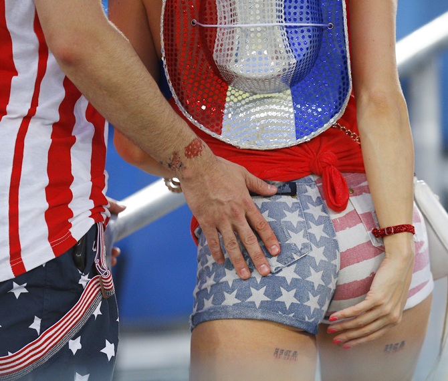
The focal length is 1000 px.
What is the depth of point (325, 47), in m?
1.683
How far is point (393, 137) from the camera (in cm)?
165.4
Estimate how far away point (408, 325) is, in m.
1.715
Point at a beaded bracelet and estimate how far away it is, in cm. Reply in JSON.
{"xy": [393, 230], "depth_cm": 162.0}
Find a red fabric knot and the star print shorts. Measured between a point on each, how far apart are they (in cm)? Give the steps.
Red fabric knot: pixel (331, 180), depth ≈ 163.0 cm
Star print shorts: pixel (307, 261), depth ≈ 158.8 cm
Gap in the image plane ≈ 13.6 cm
Depth gap = 163.0 - 158.8 = 4.2 cm
Distance = sqrt(gap in the image plane^2 + depth gap^2) = sqrt(13.6^2 + 4.2^2) = 14.2 cm
